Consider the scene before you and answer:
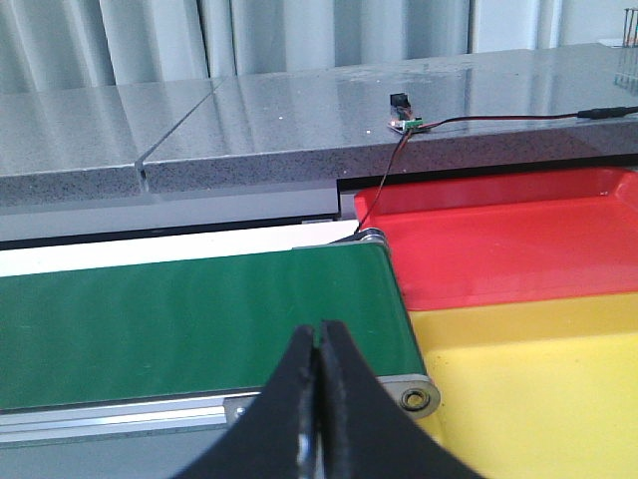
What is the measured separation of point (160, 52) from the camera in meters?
1.148

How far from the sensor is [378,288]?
0.338 metres

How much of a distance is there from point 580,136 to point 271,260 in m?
0.389

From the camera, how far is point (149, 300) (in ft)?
1.153

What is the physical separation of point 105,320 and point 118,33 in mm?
990

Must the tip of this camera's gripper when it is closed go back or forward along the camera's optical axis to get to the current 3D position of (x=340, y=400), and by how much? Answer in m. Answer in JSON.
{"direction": "back", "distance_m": 0.036}

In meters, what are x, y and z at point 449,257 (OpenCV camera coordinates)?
(0.136, 0.031, 0.501)

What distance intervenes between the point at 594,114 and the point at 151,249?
53.4 centimetres

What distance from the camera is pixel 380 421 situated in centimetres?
7.4

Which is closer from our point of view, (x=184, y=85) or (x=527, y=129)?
(x=527, y=129)

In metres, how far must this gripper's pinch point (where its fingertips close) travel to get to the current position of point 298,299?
0.220

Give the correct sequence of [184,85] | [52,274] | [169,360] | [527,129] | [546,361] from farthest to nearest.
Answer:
[184,85]
[527,129]
[52,274]
[546,361]
[169,360]

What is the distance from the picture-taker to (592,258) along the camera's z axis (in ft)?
1.566

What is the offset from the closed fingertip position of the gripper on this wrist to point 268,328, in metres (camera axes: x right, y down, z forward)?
(-0.033, 0.032, 0.195)

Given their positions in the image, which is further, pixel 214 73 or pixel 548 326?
pixel 214 73

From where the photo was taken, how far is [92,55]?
1.147 m

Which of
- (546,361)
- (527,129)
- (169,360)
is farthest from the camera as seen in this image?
(527,129)

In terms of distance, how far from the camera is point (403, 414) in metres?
0.076

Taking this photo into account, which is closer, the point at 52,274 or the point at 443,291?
the point at 52,274

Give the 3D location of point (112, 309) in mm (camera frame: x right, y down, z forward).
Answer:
(-142, 57, 345)

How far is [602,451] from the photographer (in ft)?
0.944

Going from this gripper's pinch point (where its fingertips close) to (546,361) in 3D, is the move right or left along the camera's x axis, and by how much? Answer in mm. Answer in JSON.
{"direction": "right", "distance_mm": 162}

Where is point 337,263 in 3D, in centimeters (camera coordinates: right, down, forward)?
(1.7, 2.7, 37.2)

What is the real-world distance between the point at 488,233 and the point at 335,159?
0.188 meters

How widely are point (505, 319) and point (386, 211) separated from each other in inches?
9.82

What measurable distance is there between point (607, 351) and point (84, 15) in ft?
3.908

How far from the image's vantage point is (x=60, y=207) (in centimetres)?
59.1
